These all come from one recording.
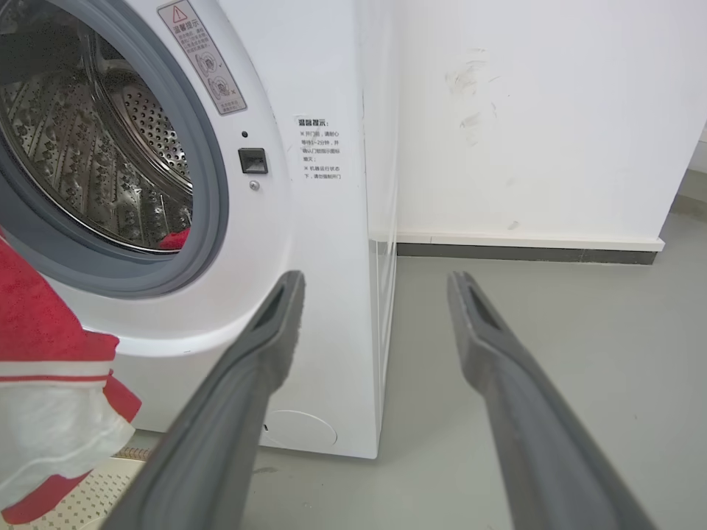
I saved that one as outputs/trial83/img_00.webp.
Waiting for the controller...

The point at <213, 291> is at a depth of 41.3 centimeters.
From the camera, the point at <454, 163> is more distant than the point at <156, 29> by 59.0 centimeters.
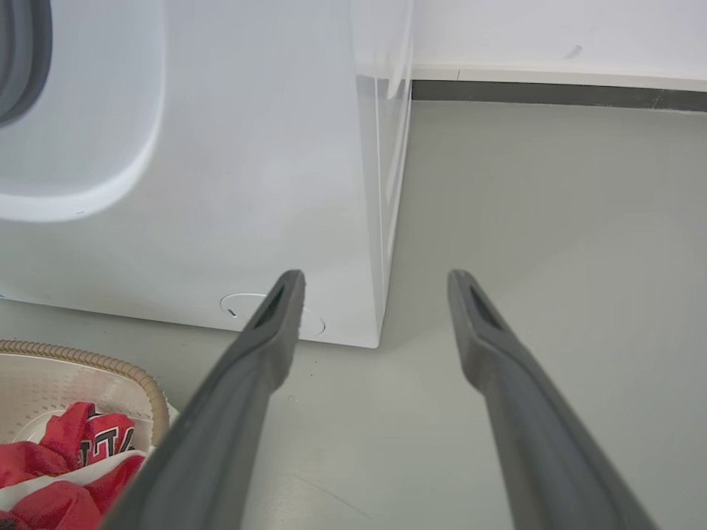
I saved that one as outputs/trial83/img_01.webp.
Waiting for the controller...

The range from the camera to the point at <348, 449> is 40.0 centimeters.
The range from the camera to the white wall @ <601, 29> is 59.6 centimeters.
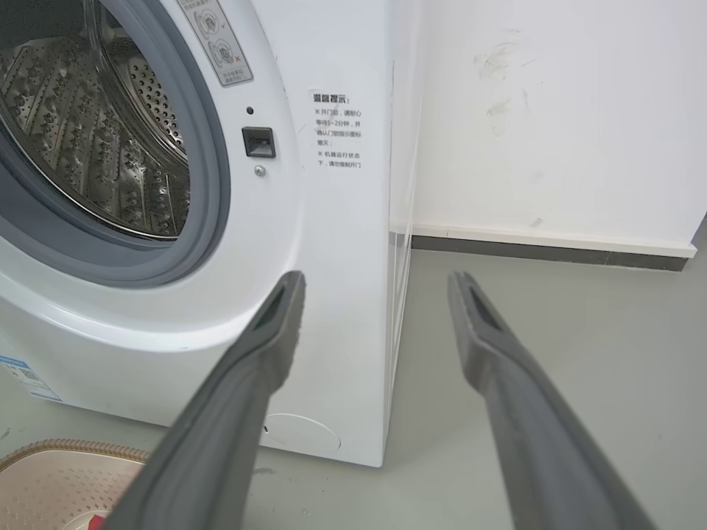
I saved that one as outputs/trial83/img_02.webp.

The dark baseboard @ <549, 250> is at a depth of 88.4 centimeters.
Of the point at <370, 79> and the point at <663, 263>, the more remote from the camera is the point at <663, 263>.
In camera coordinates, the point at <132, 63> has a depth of 64.8 centimeters.
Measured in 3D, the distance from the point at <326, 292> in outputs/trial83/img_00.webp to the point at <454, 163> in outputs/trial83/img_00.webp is 62.5 centimeters.
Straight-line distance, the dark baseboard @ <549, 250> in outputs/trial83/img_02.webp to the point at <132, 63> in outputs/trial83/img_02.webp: 97.4 centimeters.
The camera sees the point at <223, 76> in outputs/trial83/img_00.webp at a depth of 27.6 centimeters.
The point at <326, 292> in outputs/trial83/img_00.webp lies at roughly 35.9 centimeters from the camera.
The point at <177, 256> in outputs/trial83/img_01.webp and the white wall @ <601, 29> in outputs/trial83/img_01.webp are 76.8 centimeters apart.
